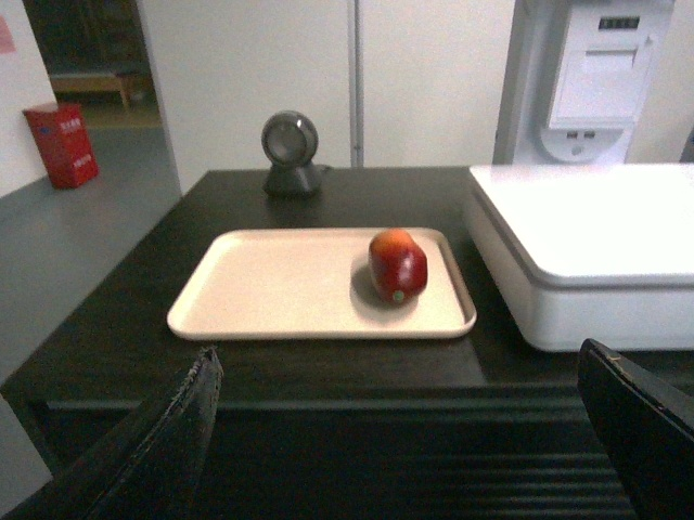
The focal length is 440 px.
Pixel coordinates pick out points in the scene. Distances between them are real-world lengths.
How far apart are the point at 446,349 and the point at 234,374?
18.7 centimetres

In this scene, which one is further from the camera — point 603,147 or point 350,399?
point 603,147

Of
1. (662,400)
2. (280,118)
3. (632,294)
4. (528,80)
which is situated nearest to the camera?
(662,400)

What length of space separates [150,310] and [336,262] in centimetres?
21.2

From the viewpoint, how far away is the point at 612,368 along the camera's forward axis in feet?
0.28

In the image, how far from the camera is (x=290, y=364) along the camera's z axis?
385mm

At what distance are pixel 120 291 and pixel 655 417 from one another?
1.702ft

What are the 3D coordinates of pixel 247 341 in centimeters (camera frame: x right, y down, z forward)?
(-10.3, 6.8, 41.2)

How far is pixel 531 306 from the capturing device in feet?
1.18

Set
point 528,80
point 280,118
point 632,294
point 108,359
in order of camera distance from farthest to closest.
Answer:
point 280,118 > point 528,80 > point 108,359 > point 632,294

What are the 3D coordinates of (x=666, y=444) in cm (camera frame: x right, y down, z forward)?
(5.3, 3.0, 7.4)

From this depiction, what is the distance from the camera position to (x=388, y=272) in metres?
0.43

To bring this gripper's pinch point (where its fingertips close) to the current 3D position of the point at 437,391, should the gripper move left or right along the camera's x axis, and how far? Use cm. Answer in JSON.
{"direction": "right", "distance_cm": 5.7}

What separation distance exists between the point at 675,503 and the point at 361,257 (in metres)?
0.47

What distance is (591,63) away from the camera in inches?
21.39

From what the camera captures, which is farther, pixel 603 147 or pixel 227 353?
pixel 603 147

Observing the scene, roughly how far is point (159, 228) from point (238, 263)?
18.0 centimetres

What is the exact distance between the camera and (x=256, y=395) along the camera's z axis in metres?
0.36

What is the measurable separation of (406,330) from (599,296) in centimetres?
16.2

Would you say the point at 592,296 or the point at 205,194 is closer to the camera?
the point at 592,296

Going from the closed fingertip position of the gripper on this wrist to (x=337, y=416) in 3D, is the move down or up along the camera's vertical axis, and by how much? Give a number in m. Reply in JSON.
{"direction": "down", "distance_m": 0.098}

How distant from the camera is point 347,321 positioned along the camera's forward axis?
0.43 meters

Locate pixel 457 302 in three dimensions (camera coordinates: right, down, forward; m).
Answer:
(0.102, 0.034, 0.449)

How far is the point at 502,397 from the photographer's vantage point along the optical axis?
354 mm

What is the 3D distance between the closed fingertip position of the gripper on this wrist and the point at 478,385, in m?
0.28

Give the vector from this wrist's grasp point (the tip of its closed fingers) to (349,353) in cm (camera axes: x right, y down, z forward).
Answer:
(-1.6, 5.4, 29.6)

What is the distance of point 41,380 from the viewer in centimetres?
37.1
